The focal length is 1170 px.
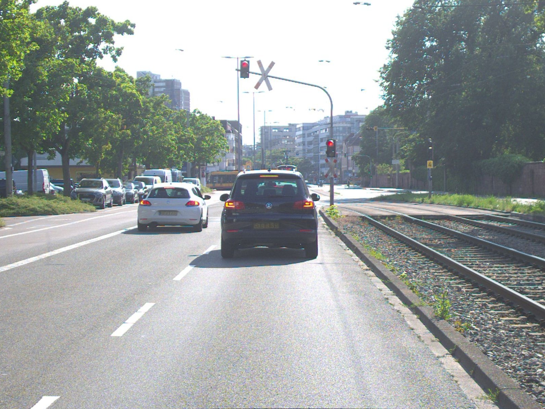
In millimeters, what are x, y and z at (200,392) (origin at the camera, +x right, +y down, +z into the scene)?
(-501, 1290, 8088)

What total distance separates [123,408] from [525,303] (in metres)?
7.21

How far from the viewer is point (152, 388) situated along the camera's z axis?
27.1 ft

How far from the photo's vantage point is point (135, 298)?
14242 mm

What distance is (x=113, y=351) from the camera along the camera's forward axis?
1000 centimetres

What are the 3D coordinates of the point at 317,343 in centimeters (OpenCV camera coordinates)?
(40, 123, 1035)

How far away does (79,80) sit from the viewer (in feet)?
197

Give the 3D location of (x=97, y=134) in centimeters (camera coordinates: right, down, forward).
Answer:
(-1035, -411, 6930)

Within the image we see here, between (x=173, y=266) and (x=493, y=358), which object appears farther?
(x=173, y=266)

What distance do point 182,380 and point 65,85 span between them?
53.2 metres

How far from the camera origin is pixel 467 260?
21451mm

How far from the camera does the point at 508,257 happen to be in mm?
22096

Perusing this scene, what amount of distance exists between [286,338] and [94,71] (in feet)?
194

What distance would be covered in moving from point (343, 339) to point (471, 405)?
3.10 metres

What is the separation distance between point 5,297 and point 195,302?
2428 millimetres

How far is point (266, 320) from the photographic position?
12.0 m

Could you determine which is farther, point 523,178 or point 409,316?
point 523,178

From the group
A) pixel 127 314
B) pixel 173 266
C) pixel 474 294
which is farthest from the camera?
pixel 173 266

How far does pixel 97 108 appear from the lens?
2603 inches

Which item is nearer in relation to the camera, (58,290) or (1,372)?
(1,372)

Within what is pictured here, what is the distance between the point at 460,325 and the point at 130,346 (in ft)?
11.0

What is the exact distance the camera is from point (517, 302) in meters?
13.8

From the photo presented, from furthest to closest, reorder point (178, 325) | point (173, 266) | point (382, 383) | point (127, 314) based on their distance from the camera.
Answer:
point (173, 266) → point (127, 314) → point (178, 325) → point (382, 383)
